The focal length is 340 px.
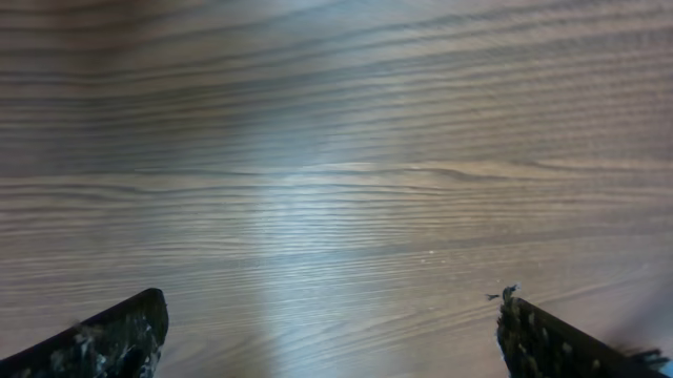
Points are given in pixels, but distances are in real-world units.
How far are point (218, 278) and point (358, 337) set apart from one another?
0.156 meters

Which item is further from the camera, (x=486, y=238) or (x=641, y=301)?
(x=641, y=301)

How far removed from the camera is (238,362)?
0.303 m

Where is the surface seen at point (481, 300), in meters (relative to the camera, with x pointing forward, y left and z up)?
(0.339, -0.143, -0.111)

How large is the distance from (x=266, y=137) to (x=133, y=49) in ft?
0.234

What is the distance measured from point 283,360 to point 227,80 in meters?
0.263

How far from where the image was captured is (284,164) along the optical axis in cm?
19.8

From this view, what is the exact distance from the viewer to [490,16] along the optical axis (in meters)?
0.176

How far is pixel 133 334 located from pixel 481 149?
213 mm

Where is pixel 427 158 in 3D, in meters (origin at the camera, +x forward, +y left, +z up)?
(0.219, -0.058, 0.021)

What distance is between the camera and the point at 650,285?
0.411 metres

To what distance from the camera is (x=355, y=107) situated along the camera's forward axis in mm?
188

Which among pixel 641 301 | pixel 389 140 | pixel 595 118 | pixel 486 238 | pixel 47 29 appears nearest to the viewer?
pixel 47 29

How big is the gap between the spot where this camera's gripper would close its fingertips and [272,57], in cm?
12.3

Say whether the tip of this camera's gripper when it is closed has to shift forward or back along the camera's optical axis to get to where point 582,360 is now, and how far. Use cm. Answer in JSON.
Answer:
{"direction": "back", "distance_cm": 3.0}

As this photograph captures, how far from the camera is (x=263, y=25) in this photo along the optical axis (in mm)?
155

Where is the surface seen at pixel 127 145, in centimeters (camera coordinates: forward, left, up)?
(17.1, 10.6, 2.3)

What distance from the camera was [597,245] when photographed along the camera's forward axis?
329mm

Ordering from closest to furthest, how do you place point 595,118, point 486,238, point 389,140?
point 389,140
point 595,118
point 486,238

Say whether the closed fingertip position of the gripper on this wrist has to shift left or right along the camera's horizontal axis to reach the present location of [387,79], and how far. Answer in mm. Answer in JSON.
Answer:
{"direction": "right", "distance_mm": 28}

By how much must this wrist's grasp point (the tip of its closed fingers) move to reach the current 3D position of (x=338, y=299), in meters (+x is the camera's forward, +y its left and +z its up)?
(0.189, -0.001, -0.058)

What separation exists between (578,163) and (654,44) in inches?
3.33

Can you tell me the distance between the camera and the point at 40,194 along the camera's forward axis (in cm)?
17.5

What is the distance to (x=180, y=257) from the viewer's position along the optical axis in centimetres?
22.0

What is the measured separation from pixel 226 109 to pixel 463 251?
0.217 m

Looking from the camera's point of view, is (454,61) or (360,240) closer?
(454,61)

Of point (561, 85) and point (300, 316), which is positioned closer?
point (561, 85)
